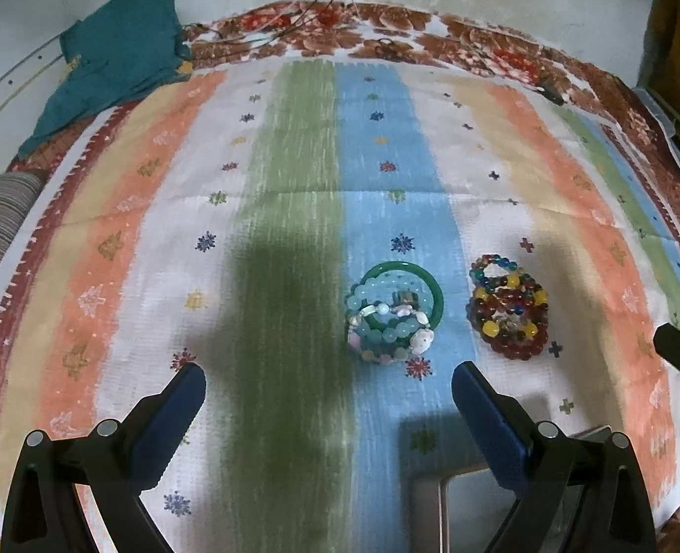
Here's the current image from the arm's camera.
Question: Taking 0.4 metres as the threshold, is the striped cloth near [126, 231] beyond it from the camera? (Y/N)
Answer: N

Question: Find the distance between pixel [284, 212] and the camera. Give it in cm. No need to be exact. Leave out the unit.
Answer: 29

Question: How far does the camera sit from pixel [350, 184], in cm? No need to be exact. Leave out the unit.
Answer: 32

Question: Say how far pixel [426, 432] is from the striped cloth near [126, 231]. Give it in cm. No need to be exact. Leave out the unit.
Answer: 36

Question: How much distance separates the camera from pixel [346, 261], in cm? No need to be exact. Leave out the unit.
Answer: 27

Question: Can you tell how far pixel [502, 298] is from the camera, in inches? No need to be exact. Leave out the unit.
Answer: 10

